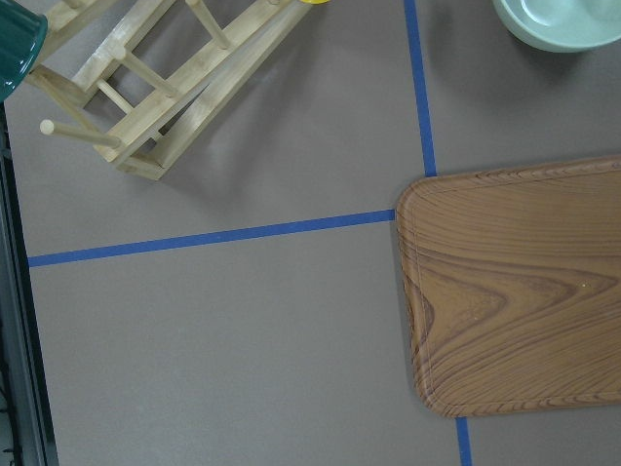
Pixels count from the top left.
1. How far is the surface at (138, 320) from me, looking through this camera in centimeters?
43.4
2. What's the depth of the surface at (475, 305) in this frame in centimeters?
39.5
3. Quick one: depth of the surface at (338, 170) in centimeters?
41.6
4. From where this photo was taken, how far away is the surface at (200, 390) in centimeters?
43.1
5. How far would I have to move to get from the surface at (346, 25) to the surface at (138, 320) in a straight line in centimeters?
33.7
